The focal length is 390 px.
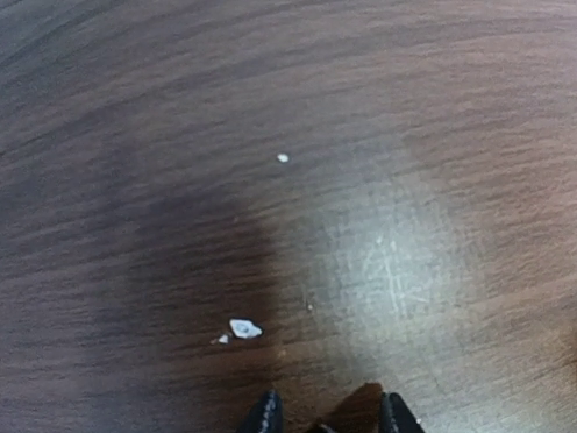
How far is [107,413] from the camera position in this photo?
0.324 ft

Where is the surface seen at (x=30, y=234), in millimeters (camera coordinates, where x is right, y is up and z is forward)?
(-83, -6, 108)

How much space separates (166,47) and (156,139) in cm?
3.2

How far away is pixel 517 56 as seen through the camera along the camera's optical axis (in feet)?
0.364

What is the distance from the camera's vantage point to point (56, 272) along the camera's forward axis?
10.6 cm

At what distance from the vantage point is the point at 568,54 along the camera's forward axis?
0.111 meters

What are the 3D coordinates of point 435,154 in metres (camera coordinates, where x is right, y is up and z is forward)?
(0.042, 0.018, 0.107)

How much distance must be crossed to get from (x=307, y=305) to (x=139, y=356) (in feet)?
0.165

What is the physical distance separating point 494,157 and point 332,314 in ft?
0.220

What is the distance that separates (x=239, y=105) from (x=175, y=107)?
2.0cm

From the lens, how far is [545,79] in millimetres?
109

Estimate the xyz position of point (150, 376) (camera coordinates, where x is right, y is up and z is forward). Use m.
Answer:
(-0.040, -0.045, 0.100)

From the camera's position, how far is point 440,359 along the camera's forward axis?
9.8cm

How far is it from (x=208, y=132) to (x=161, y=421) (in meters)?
0.084

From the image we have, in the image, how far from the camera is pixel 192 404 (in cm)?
9.9

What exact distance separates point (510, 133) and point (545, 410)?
0.292 ft

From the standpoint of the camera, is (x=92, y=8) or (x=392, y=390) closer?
(x=392, y=390)

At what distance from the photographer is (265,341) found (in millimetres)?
101

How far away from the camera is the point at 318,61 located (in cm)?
11.2
